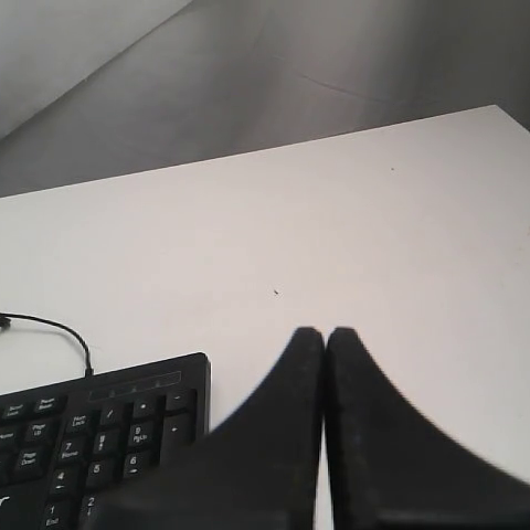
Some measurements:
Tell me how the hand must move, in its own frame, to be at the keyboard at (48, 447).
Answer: 155 mm left, 148 mm down and 157 mm forward
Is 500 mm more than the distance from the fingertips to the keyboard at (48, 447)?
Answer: Yes
